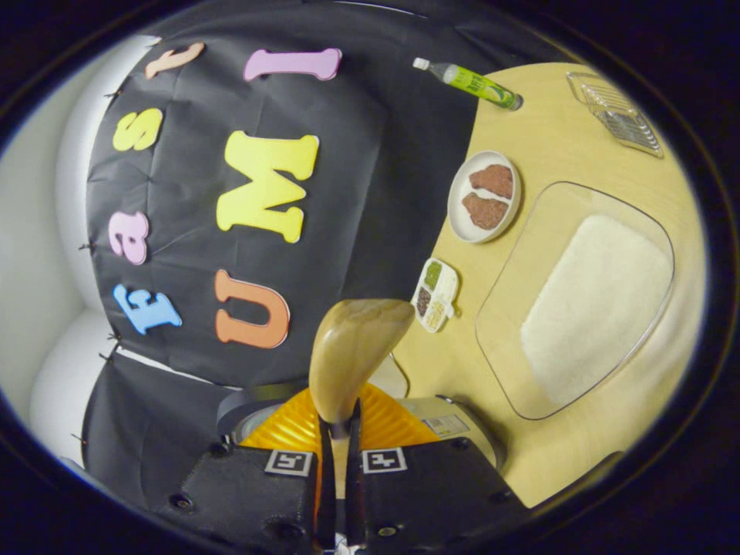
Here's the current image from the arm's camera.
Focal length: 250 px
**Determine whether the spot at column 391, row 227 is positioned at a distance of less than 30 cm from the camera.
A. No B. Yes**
A. No

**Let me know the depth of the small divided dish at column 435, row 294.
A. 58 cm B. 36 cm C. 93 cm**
A. 58 cm

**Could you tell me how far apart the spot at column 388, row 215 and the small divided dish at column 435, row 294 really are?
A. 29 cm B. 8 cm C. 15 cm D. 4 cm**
A. 29 cm

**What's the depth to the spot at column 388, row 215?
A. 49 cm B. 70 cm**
B. 70 cm

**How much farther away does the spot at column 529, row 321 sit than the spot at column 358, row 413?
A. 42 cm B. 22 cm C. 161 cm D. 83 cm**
B. 22 cm

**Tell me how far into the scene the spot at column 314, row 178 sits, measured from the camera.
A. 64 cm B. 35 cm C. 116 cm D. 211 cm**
A. 64 cm

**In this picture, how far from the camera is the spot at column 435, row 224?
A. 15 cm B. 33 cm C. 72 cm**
C. 72 cm

